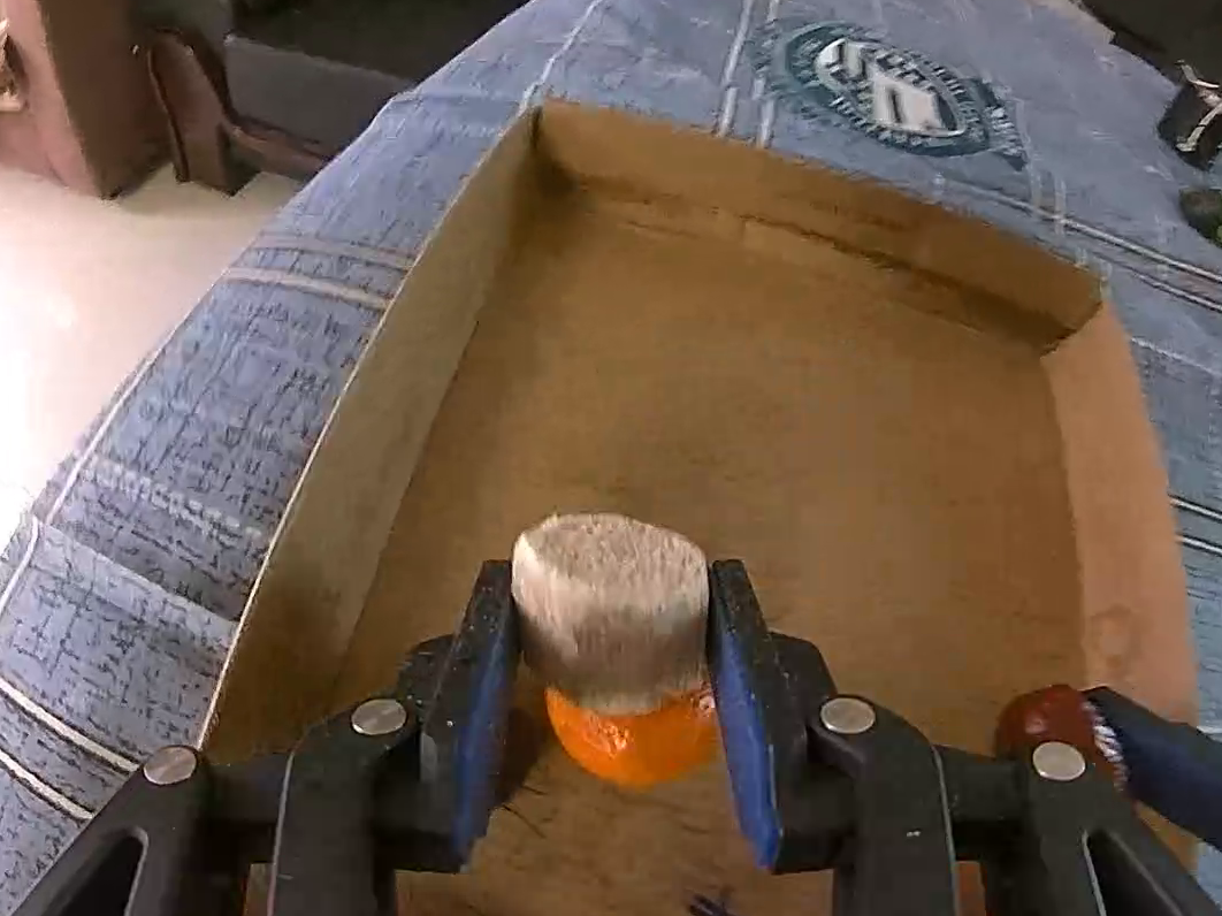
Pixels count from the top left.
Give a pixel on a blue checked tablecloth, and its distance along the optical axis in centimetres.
(x=846, y=2), 37.3 cm
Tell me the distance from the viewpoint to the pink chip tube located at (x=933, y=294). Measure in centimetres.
Not in frame
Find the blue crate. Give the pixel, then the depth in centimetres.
Not in frame
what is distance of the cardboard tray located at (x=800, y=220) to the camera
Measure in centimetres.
21.1
